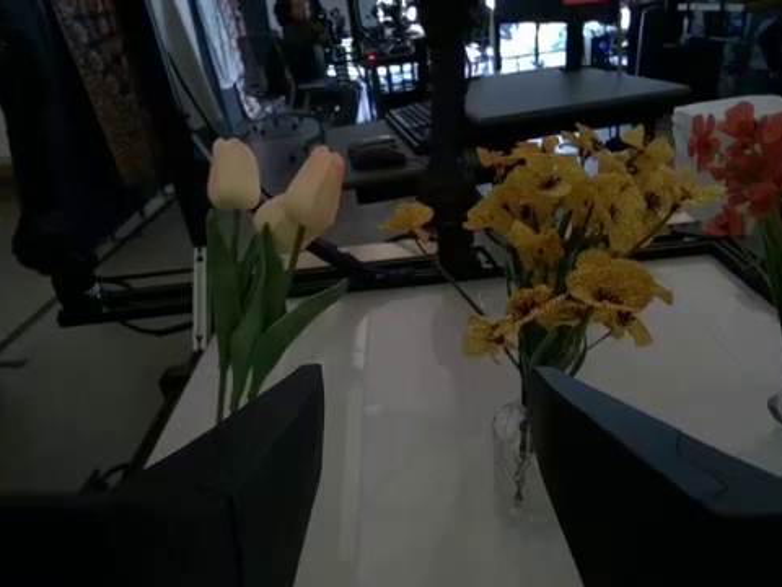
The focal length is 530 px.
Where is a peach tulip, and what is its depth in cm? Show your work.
Pixel: (233, 186)
Endpoints: (233, 139), (233, 209)
Size in pixels = 209 - 139 = 70 px
True size ≈ 4.5 cm
Distance from the camera = focal length * true size / size in pixels = 530 * 4.5 / 70 = 34.1 cm
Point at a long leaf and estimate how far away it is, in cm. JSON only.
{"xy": [281, 335], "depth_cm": 31.8}
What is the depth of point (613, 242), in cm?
26.0
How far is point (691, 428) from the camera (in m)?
0.48
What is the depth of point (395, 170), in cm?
109.5
